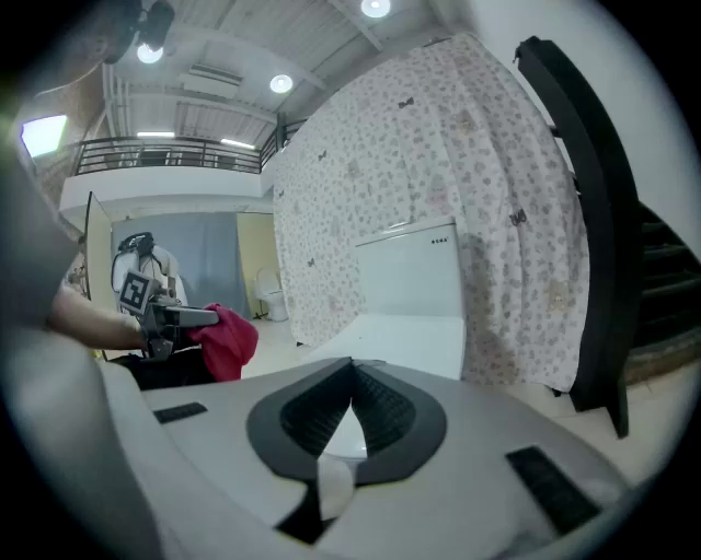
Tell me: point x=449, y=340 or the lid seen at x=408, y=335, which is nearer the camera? Point x=449, y=340 sits closer.
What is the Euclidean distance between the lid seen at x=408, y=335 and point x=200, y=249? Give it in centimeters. They're about 278.2 centimeters apart.
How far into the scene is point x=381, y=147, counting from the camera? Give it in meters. 0.702 meters, roughly.
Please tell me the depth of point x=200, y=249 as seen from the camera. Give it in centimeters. 185.5 centimeters, roughly.
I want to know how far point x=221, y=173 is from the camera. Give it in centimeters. Its depth is about 250.3 centimeters.
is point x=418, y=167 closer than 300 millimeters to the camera No
